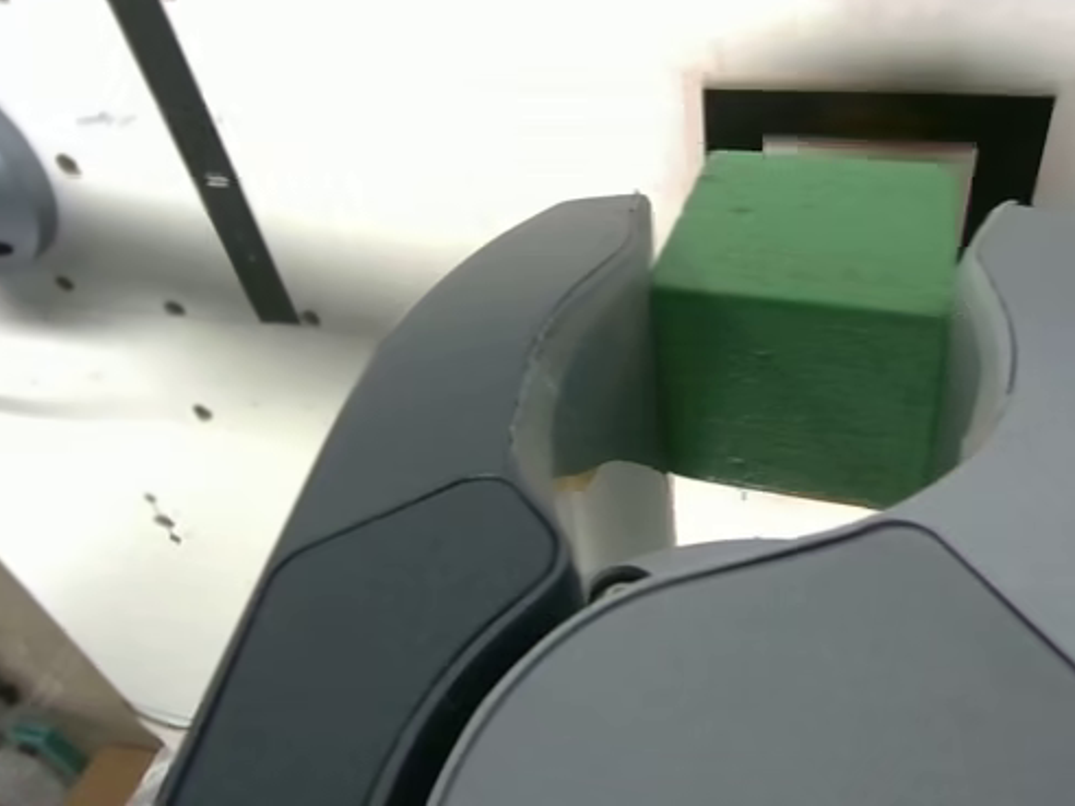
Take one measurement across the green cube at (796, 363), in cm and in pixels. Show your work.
Physical span ≈ 5.1 cm
Edges: (786, 492), (813, 157)
Span in the image = √((813 − 786)² + (492 − 157)²) = 336 px
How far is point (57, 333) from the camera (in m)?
0.384
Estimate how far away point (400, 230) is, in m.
0.307
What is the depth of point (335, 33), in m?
0.262
